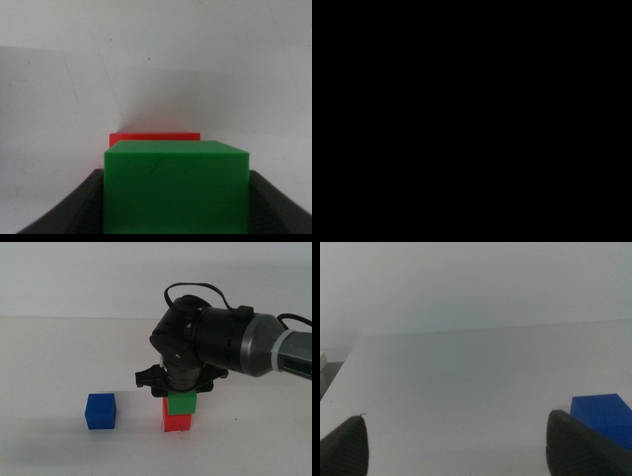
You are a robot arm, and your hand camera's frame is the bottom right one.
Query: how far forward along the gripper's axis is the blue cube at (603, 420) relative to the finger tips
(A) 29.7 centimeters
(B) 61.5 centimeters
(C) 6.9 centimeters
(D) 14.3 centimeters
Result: D
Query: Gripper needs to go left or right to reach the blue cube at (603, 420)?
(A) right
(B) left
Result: A
